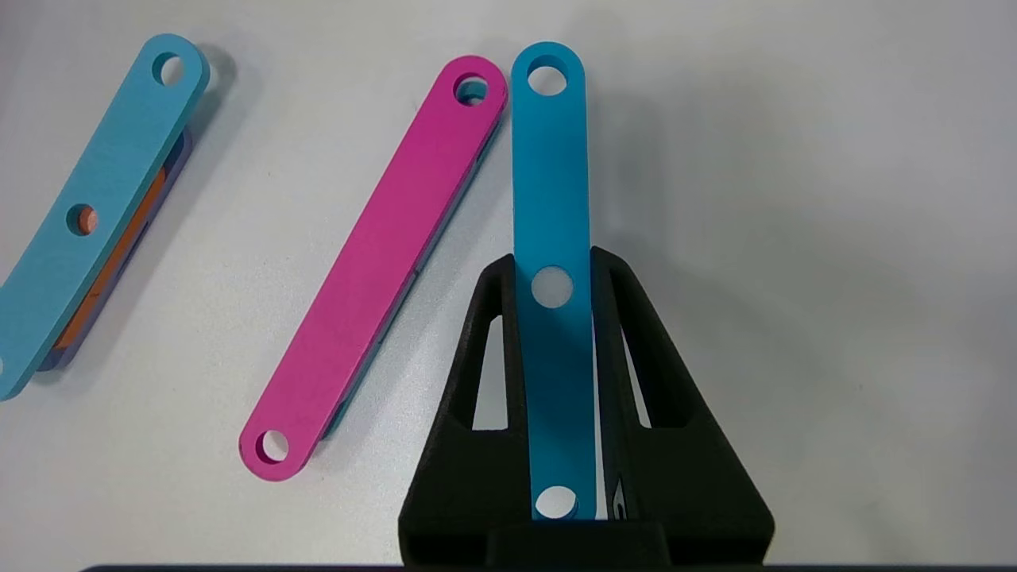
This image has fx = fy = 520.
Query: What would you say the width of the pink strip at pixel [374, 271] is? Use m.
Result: Roughly 0.021 meters
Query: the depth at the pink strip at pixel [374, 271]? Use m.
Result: Roughly 0.141 meters
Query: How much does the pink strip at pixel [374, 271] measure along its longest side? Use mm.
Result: Roughly 130 millimeters
